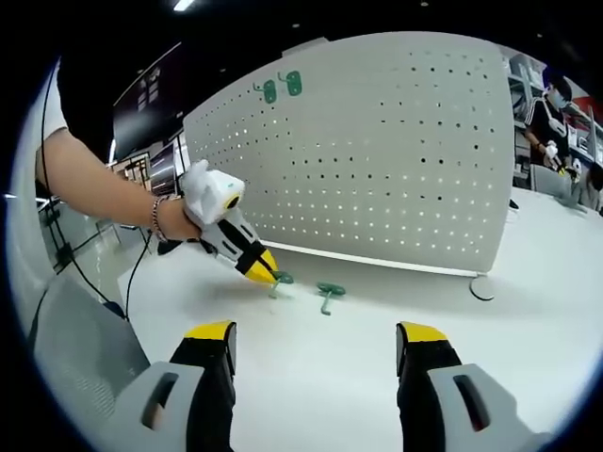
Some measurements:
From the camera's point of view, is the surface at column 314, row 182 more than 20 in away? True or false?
false
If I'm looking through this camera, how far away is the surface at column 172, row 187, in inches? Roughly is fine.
27 in
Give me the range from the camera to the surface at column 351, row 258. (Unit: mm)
357 mm
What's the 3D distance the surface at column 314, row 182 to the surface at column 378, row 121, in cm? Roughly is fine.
14 cm
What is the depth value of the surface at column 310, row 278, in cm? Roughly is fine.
33 cm
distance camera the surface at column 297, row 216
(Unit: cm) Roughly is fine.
37 cm
